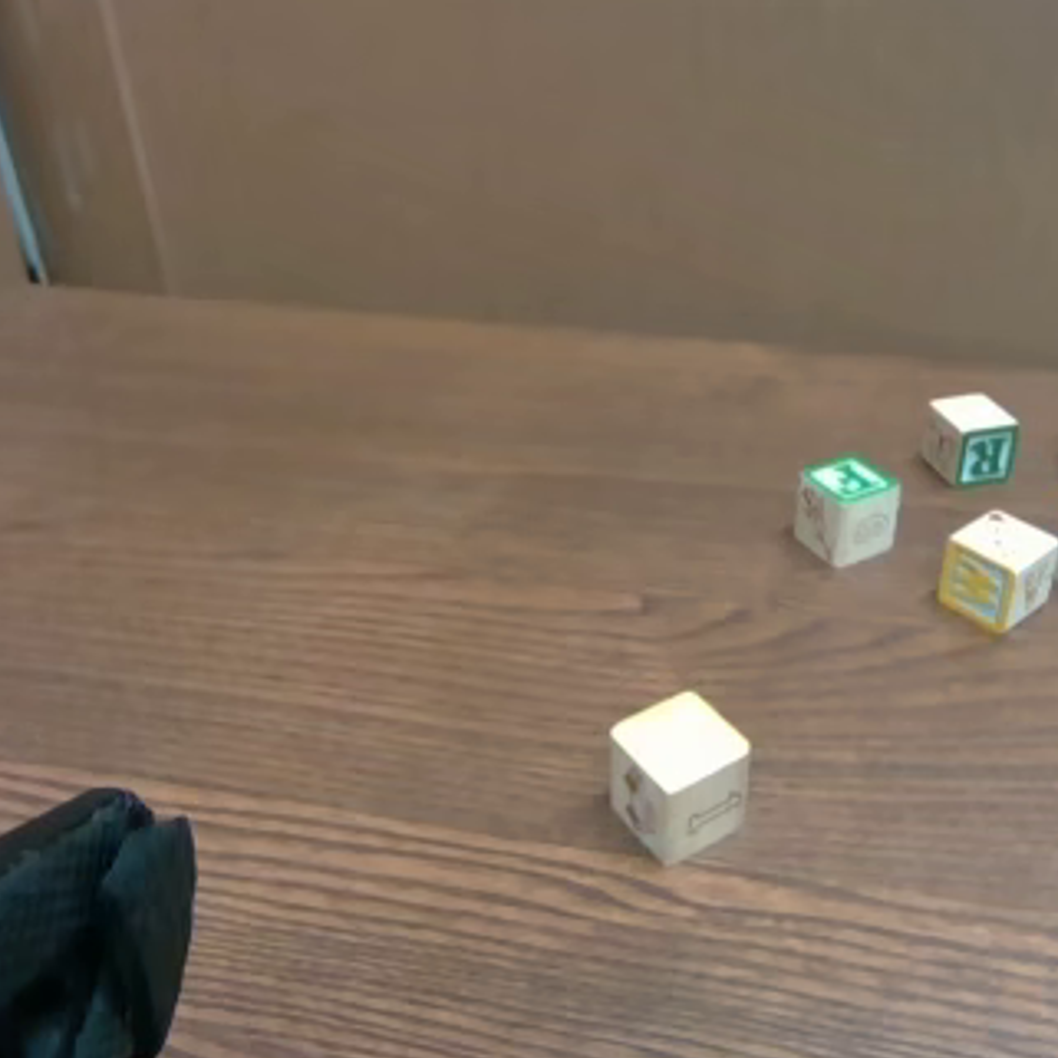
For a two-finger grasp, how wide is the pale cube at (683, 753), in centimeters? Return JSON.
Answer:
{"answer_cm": 4.4}
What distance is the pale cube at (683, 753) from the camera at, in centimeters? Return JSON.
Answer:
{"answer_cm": 29.6}
